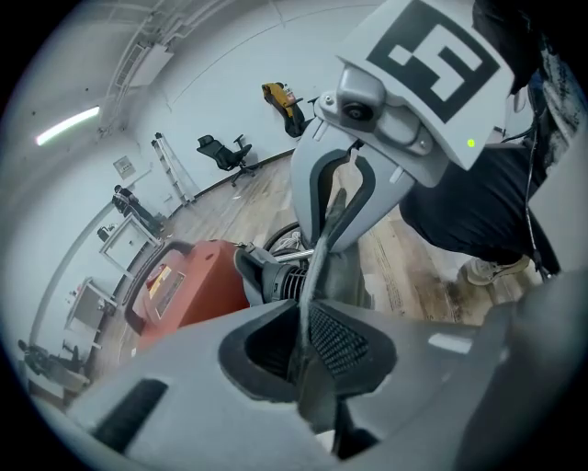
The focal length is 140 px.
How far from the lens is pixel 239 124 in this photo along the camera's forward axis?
6.747ft

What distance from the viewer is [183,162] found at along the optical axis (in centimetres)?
263.9

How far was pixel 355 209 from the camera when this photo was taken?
11.3 cm

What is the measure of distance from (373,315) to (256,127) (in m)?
2.922

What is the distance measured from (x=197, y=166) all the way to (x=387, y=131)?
13.078 ft

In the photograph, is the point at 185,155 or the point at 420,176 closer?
the point at 420,176

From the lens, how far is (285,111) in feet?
5.044

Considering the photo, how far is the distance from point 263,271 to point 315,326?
0.091 meters

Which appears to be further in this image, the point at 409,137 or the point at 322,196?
the point at 322,196

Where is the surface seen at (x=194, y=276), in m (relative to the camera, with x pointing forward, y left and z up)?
(0.131, 0.118, -0.050)

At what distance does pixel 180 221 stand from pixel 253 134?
7.669 feet

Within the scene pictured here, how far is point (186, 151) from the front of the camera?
2.437 m

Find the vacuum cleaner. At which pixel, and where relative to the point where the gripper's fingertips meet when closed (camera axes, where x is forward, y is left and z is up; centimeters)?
(178, 286), offset (2.2, 15.5, -1.3)

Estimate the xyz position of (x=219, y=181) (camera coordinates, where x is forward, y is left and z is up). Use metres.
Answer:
(3.018, 1.961, 1.251)

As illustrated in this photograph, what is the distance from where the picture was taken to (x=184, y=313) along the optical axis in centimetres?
9.5

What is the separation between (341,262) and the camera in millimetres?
142

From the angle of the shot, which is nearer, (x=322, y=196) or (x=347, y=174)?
(x=322, y=196)

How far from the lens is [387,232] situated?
1.955 feet
